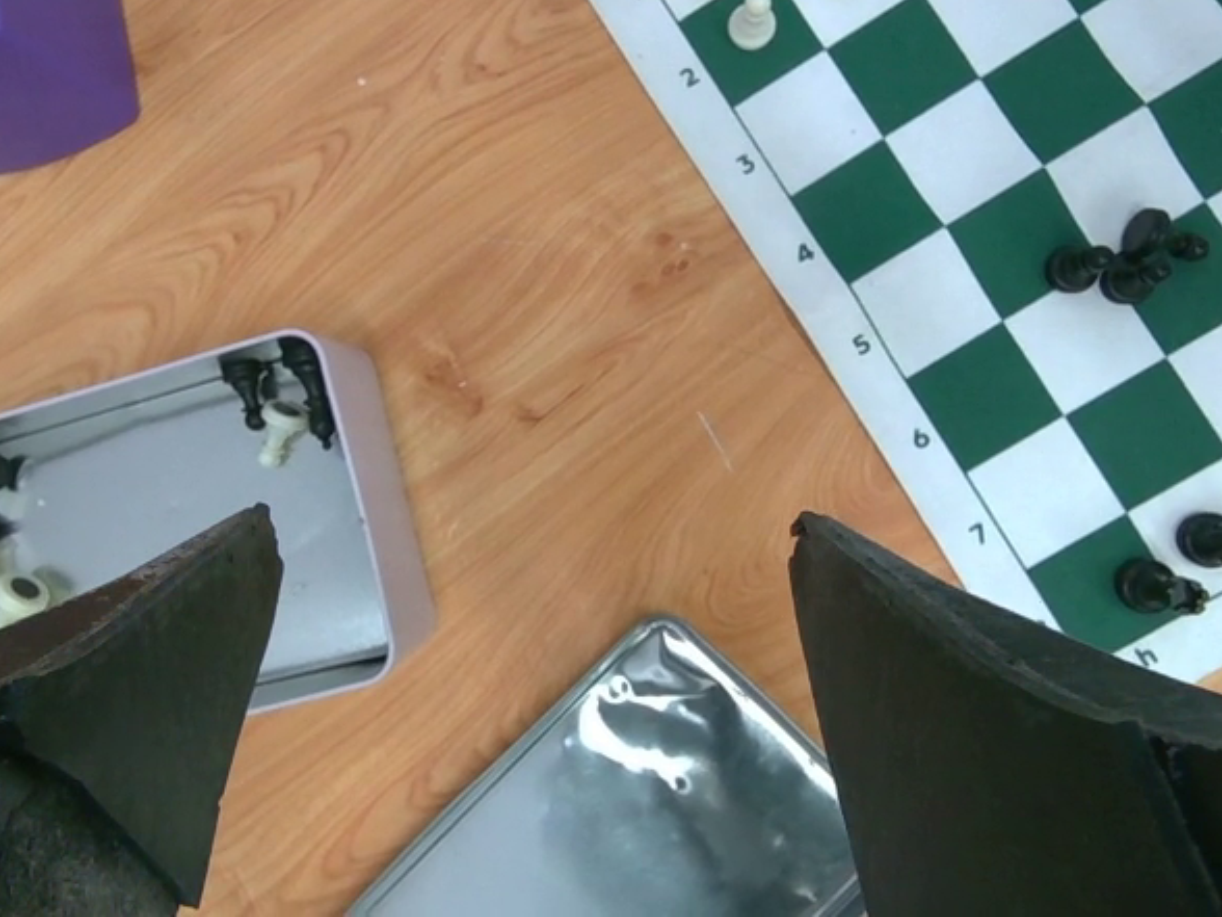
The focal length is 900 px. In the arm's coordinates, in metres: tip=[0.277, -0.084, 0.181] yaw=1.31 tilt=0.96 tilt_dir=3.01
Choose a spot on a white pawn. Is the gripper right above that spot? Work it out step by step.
White pawn: pixel (749, 21)
Going straight down, the gripper lands at: (618, 505)
Gap right in the picture ~ 0.044 m
Gap up in the picture ~ 0.165 m
Picture right, in the arm's axes = (cos(yaw), sin(yaw)) = (cos(1.31), sin(1.31)) = (0.258, 0.966)
Picture up, in the arm's axes = (-sin(yaw), cos(yaw)) = (-0.966, 0.258)
Move = gap right * picture right + gap up * picture up = 0.044 * (0.258, 0.966) + 0.165 * (-0.966, 0.258) = (-0.148, 0.085) m
New position = tip + move = (0.277, -0.084) + (-0.148, 0.085) = (0.129, 0.001) m
Length of the move = sqrt((-0.148)**2 + 0.085**2) = 0.171 m
Lined up (within 0.02 m)? 0.171 >= 0.02, so no
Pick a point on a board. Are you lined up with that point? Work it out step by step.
Board: pixel (1060, 73)
Going straight down, the gripper lands at: (618, 505)
Gap right in the picture ~ 0.146 m
Gap up in the picture ~ 0.147 m
Picture right, in the arm's axes = (cos(yaw), sin(yaw)) = (cos(1.31), sin(1.31)) = (0.258, 0.966)
Picture up, in the arm's axes = (-sin(yaw), cos(yaw)) = (-0.966, 0.258)
Move = gap right * picture right + gap up * picture up = 0.146 * (0.258, 0.966) + 0.147 * (-0.966, 0.258) = (-0.104, 0.179) m
New position = tip + move = (0.277, -0.084) + (-0.104, 0.179) = (0.173, 0.095) m
Length of the move = sqrt((-0.104)**2 + 0.179**2) = 0.207 m
Lined up (within 0.02 m)? 0.207 >= 0.02, so no
